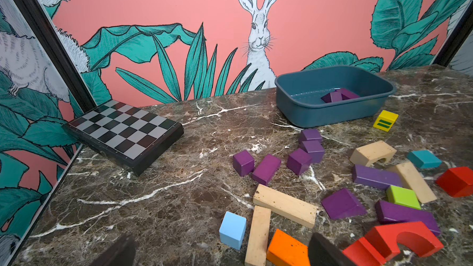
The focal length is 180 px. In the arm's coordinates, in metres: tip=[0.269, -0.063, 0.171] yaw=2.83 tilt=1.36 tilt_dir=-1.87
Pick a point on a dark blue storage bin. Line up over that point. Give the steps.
Dark blue storage bin: pixel (328, 117)
Spot straight below the gripper: below the image
Offset right in the image ≈ 0.232 m
Offset up in the image ≈ 0.295 m
Image right, in the arm's axes = (cos(yaw), sin(yaw)) = (cos(2.83), sin(2.83)) = (-0.952, 0.307)
Image up, in the arm's axes = (-sin(yaw), cos(yaw)) = (-0.307, -0.952)
Move = offset right × image right + offset up × image up = 0.232 × (-0.952, 0.307) + 0.295 × (-0.307, -0.952) = (-0.311, -0.210) m
Goal = tip + move = (0.269, -0.063) + (-0.311, -0.210) = (-0.042, -0.273) m
Length of the move = √((-0.311)² + (-0.210)²) = 0.375 m
Already lined up (within 0.02 m)? 0.375 ≥ 0.02, so no
